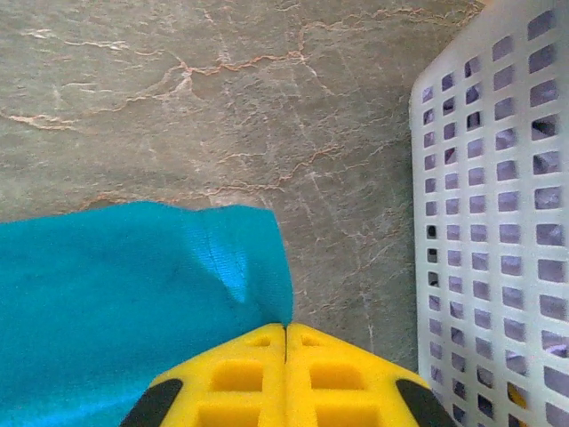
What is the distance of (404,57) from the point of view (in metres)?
0.183

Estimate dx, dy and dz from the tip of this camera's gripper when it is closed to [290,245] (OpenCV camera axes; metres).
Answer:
(0.000, -0.020, 0.054)

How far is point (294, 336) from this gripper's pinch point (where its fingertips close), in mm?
14

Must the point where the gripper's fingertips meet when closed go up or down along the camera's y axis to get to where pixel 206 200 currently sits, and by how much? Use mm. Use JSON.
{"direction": "up", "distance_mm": 39}

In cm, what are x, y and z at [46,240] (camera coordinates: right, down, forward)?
(-7.3, 0.9, 10.4)

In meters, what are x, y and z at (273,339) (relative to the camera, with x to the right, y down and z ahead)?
(-0.003, 0.030, 0.081)

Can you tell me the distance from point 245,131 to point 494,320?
0.382ft

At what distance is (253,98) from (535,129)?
10.1cm

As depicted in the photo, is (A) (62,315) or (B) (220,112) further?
(B) (220,112)

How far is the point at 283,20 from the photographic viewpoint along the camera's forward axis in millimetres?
151

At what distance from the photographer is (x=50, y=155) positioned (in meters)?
0.111

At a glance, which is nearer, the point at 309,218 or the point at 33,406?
the point at 33,406

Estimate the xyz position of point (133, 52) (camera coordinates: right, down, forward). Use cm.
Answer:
(-5.5, -5.6, 12.3)

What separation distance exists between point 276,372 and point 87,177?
9.1cm

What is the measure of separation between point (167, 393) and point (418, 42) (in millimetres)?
201

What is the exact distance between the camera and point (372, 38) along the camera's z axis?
0.174m

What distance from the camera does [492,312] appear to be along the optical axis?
0.401 feet

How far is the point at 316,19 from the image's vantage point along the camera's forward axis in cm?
15.9

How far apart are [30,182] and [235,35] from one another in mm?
92

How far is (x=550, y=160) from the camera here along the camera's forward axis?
10.6cm

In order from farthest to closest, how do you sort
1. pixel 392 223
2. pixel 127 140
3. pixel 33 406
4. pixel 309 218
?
pixel 392 223 > pixel 309 218 > pixel 127 140 > pixel 33 406

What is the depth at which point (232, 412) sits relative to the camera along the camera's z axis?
58 millimetres

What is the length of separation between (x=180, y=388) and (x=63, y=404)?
6.5cm

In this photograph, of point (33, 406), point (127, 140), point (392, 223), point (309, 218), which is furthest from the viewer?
point (392, 223)

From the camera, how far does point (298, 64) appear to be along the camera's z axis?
6.04 inches

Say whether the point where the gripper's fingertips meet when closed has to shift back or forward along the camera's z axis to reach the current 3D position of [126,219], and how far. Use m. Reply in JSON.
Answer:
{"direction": "forward", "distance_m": 0.020}

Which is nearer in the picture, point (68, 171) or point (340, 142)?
point (68, 171)
